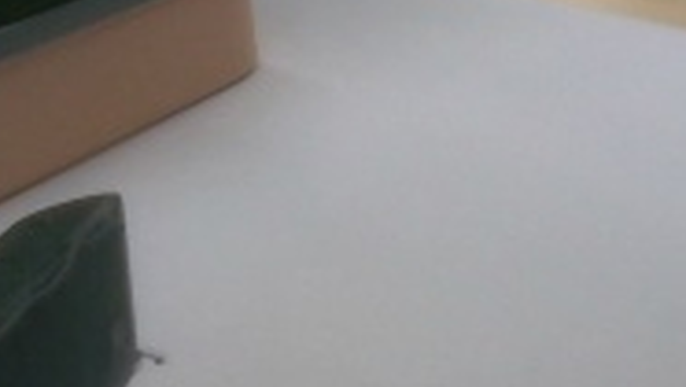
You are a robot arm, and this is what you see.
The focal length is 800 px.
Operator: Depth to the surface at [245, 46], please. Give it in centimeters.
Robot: 48.6cm
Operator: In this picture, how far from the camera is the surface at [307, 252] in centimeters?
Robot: 36.4cm
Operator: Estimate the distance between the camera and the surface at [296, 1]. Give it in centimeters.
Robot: 60.1cm
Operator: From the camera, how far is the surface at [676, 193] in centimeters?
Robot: 36.6cm
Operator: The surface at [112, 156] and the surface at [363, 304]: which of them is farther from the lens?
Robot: the surface at [112, 156]
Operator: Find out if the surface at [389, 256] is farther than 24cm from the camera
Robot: yes
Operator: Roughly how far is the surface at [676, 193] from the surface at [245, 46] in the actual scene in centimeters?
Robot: 26.1cm
